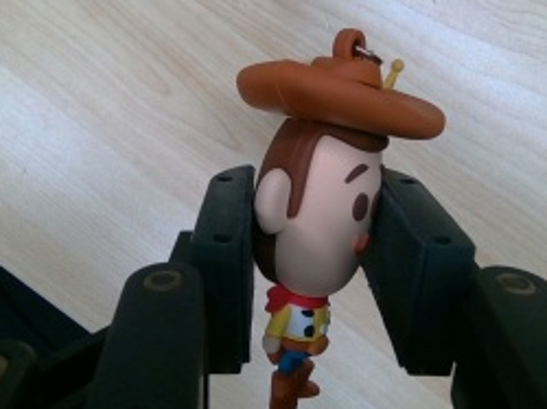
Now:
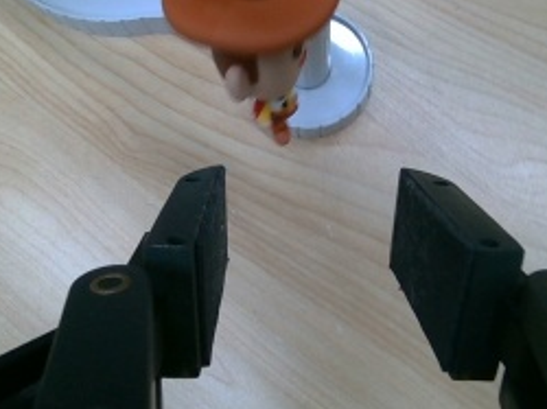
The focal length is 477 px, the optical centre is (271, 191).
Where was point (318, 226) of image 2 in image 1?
[317, 19]
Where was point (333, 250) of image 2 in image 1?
[329, 40]
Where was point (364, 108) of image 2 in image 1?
out of view
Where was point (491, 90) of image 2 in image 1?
out of view
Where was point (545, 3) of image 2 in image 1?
out of view
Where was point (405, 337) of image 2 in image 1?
hidden
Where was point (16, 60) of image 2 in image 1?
out of view
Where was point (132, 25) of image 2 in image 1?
out of view
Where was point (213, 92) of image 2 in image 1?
out of view
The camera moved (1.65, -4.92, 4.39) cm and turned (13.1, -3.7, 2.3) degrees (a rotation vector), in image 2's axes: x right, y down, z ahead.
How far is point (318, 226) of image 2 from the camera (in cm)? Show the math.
Same point in image 1: (317, 19)
Lens distortion: small
Without the rotation = (317, 19) rotated by (-13.1, 3.7, -2.3) degrees = (341, 132)
Disparity in y = 132 − 226 = -94 px
Pixels from centre = 132 − 191 = -59 px
Depth = (focal length × move down − pixels from centre × move ahead) ÷ disparity = (477 × (-4.92) − (-59) × 4.39) ÷ (-94) = (-2346.84 − (-259.01)) ÷ (-94) = -2087.83 ÷ (-94) = 22.2 cm
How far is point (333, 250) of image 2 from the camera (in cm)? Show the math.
Same point in image 1: (329, 40)
Lens distortion: small
Without the rotation = (329, 40) rotated by (-13.1, 3.7, -2.3) degrees = (354, 150)
Disparity in y = 150 − 250 = -100 px
Pixels from centre = 150 − 191 = -41 px
Depth = (focal length × move down − pixels from centre × move ahead) ÷ disparity = (477 × (-4.92) − (-41) × 4.39) ÷ (-100) = (-2346.84 − (-179.99)) ÷ (-100) = -2166.85 ÷ (-100) = 21.7 cm
